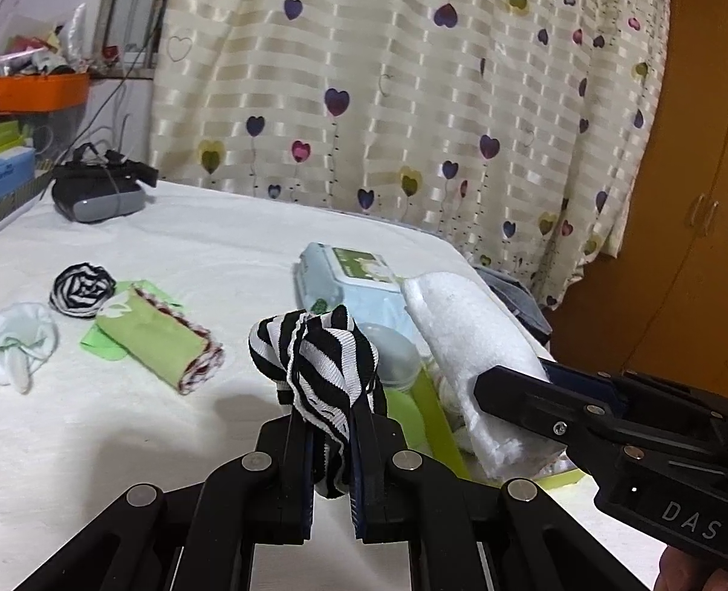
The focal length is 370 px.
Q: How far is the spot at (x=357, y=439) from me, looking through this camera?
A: Approximately 8.7 centimetres.
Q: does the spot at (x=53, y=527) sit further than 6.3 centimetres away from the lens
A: Yep.
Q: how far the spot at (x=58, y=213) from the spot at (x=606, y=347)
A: roughly 135.9 centimetres
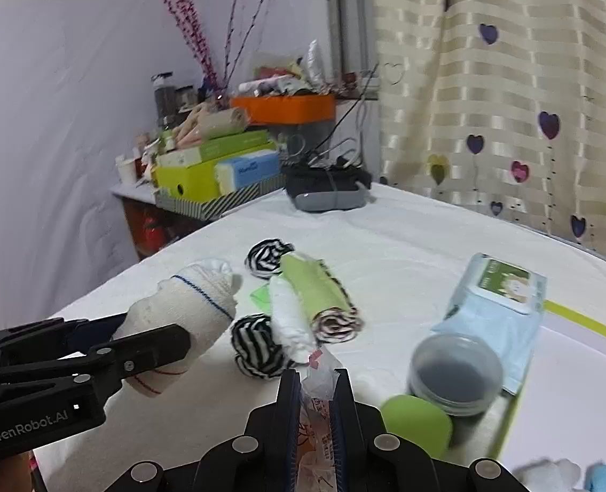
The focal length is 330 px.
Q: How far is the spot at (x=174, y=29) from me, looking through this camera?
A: Approximately 100.2 centimetres.
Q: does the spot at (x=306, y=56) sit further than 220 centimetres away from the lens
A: Nope.
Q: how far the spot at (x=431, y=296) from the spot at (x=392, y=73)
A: roughly 52.5 centimetres
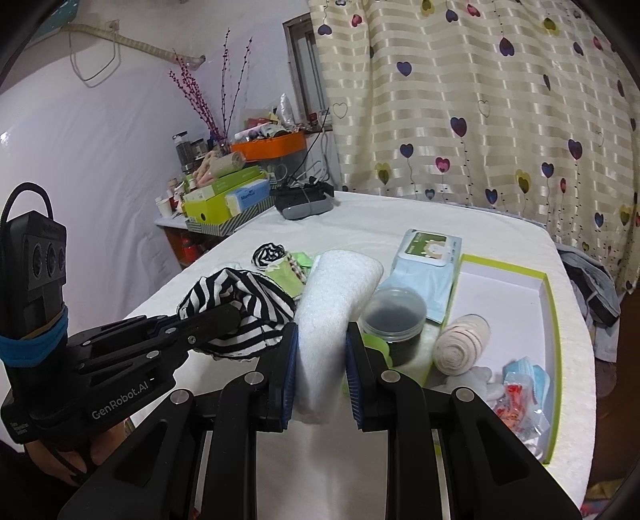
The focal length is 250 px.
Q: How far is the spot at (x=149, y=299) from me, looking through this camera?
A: Approximately 43.4 centimetres.
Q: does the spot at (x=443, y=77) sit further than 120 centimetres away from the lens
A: Nope.
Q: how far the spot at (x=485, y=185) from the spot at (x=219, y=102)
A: roughly 114.7 centimetres
